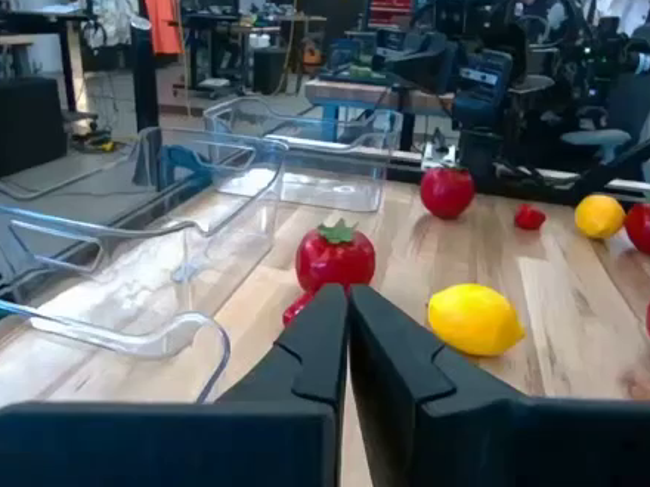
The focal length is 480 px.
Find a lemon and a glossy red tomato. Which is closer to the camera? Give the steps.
Lemon: at (471, 315), depth ≈ 34.1 cm
Glossy red tomato: at (334, 251), depth ≈ 38.8 cm
Compare the depths: 34.1 < 38.8
Closer: lemon
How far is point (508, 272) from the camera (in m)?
0.48
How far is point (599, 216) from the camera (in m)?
0.55
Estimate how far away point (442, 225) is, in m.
0.59
